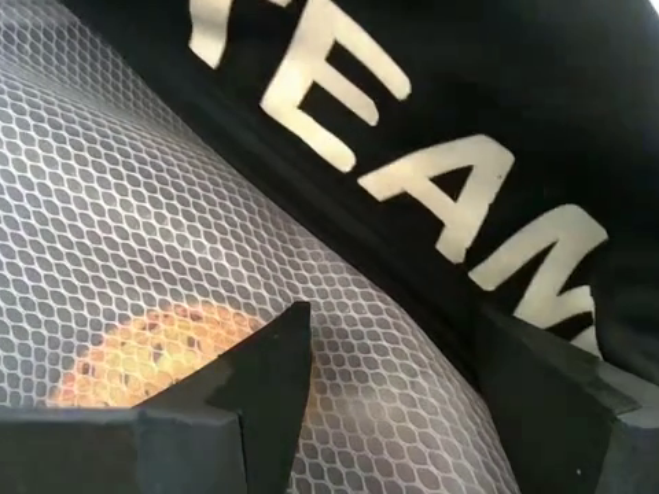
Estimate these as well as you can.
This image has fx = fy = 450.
**Question:** Is the surface at 588,317 at a shallower depth than the surface at 562,419?
**Answer:** No

**Question:** Camera-to-surface at 169,390 range?
**Answer:** 0.066 meters

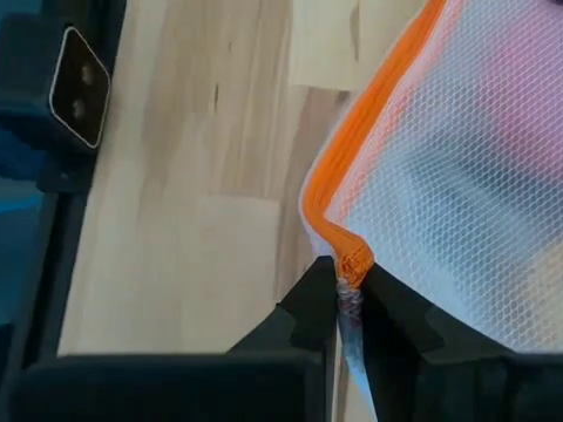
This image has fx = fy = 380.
**Question:** Is the surface at 73,124 at a shallower depth than the surface at 304,106?
**Answer:** Yes

**Question:** Camera-to-surface at 187,175 range?
**Answer:** 0.207 meters

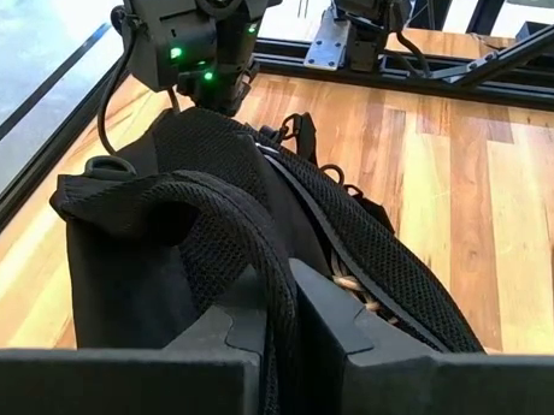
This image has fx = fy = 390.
**Question:** Is the surface at 381,9 at a shallower depth than the surface at 218,309?
**Answer:** No

**Question:** Camera-to-surface at 542,73 range?
**Answer:** 0.596 meters

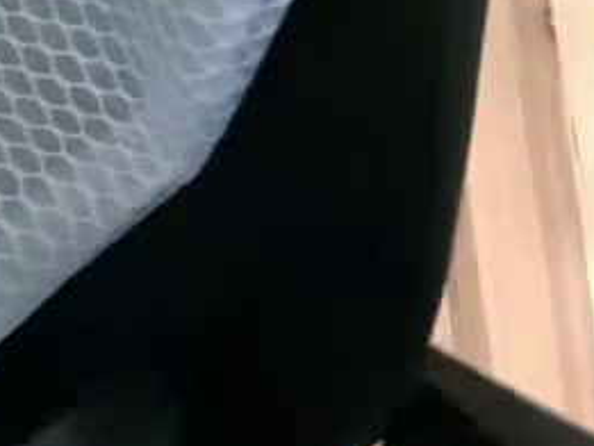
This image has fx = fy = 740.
**Question:** Camera-to-surface at 265,151 range?
**Answer:** 0.097 meters

